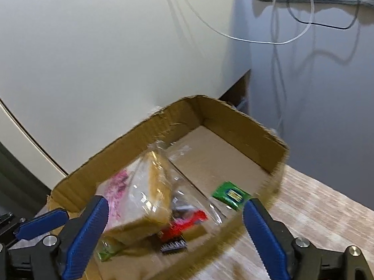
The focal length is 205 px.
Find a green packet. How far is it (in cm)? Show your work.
Location: (231, 197)
Edge pixels: (225, 204), (237, 186)
Size in pixels = √((237 - 225)² + (204 - 186)²) = 22 px
Real size ≈ 2.4 cm
Depth = focal length · real size / size in pixels = 205 · 2.4 / 22 = 22.4 cm
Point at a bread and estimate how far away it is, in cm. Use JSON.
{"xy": [146, 202], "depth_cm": 18.4}
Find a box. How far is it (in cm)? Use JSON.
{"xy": [226, 105], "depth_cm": 24.2}
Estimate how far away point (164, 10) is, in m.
0.34
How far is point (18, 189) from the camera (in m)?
0.39
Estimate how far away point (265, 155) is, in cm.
21.9
